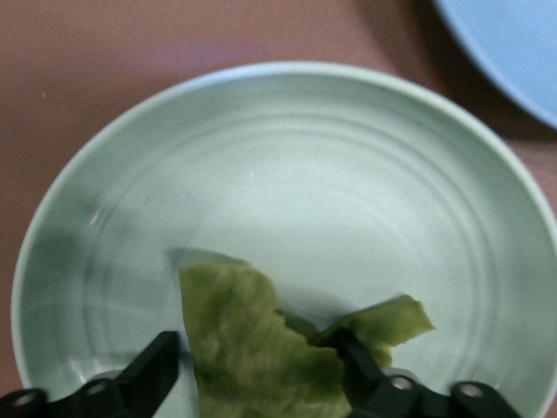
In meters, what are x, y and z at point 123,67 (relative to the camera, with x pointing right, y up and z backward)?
(-0.056, 0.051, -0.124)

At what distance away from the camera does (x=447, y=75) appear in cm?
12.4

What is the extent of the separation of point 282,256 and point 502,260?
0.271 feet

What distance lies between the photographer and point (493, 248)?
0.126 metres

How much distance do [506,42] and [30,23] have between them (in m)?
0.160

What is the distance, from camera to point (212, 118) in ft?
0.385

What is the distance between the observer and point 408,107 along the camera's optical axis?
0.378 ft

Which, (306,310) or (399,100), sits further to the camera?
(306,310)

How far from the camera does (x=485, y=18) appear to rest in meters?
0.109

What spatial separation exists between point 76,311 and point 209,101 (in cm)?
9.5

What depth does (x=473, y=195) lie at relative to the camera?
4.88 inches

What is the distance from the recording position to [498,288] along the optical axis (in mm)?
134

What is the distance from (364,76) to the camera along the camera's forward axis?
11.2cm

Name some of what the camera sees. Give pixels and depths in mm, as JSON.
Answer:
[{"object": "wrinkly green lettuce", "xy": [252, 353], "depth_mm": 134}]

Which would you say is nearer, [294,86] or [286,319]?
[294,86]

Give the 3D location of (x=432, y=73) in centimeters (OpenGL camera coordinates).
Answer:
(5.6, 4.9, -12.4)

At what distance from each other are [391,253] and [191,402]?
10.7 centimetres
